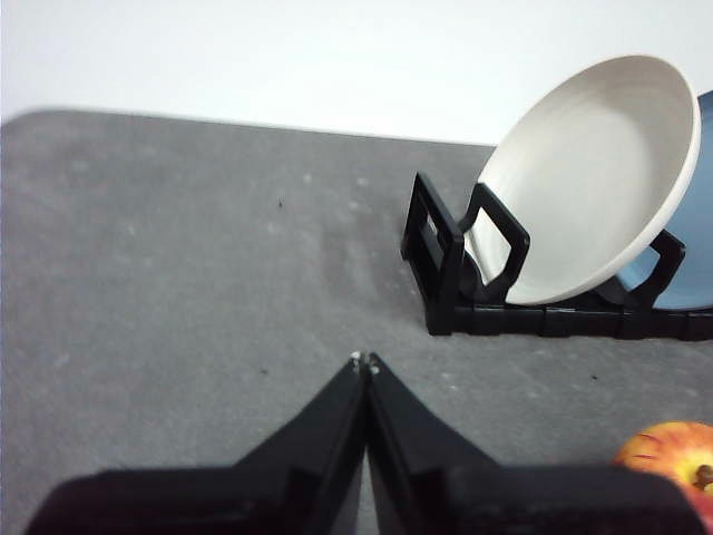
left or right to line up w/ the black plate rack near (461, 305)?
Right
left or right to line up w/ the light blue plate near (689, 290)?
Right
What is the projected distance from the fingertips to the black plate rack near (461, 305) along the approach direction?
0.213 m
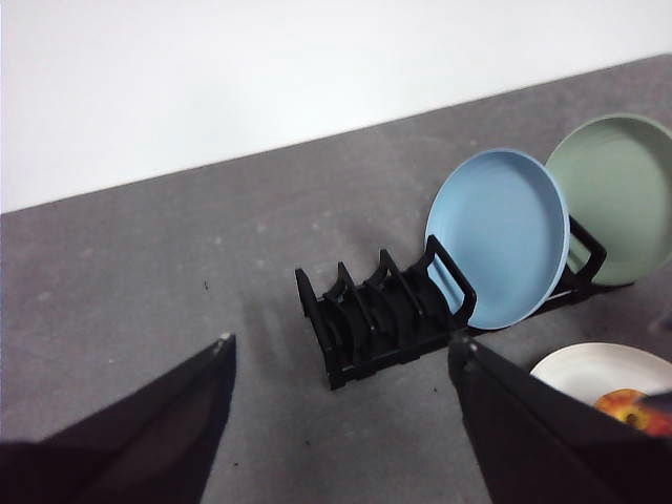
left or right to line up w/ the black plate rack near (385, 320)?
Right
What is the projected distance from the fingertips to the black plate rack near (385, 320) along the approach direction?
0.381 m
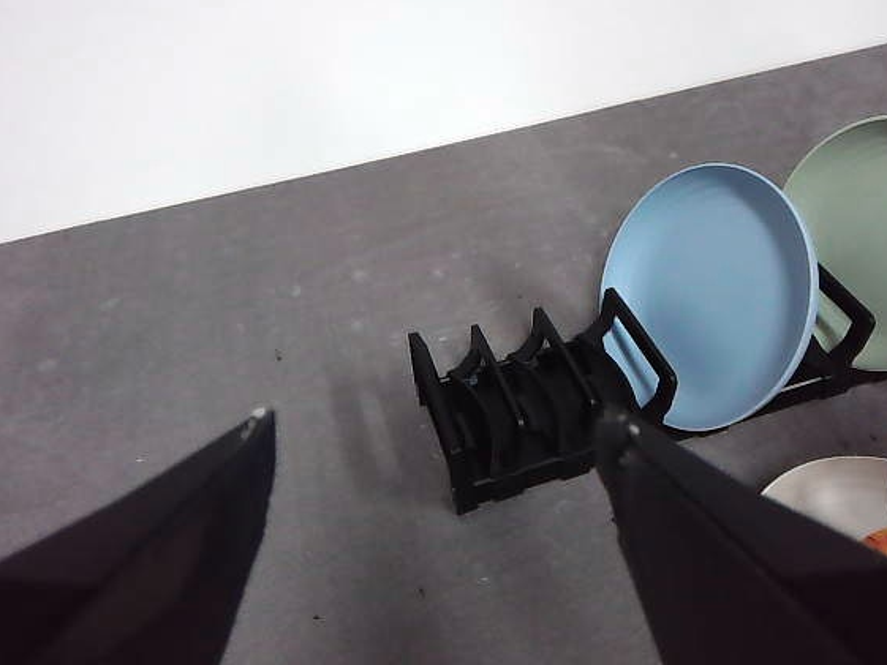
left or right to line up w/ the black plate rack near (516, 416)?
Right
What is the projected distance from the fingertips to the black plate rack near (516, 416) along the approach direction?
0.325 m
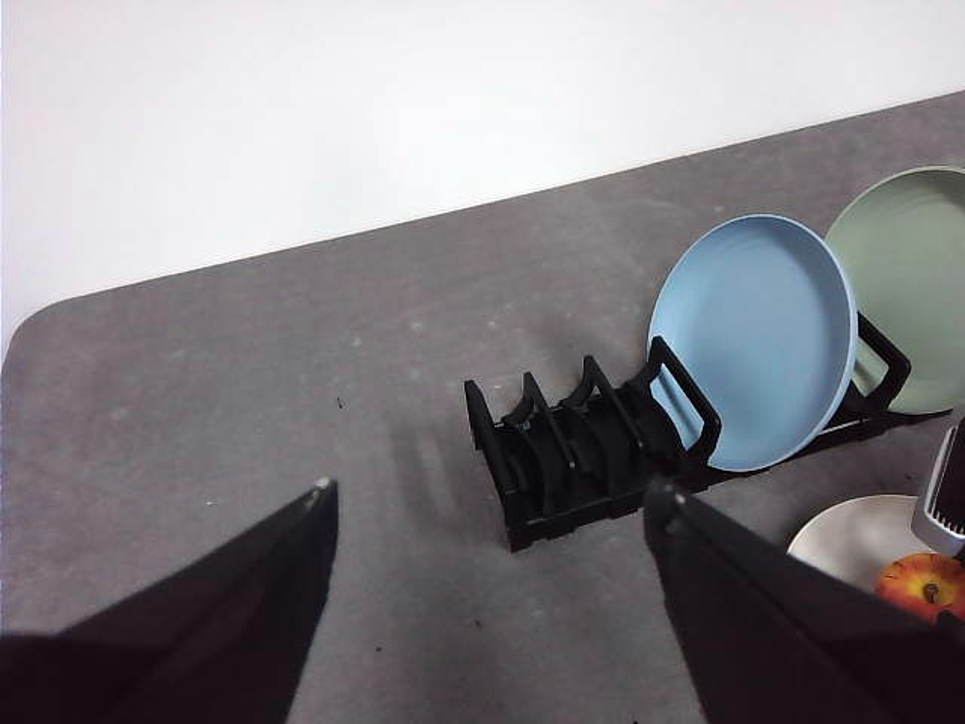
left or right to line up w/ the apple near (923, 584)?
Right
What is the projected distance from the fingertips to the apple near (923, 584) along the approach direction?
0.234 m
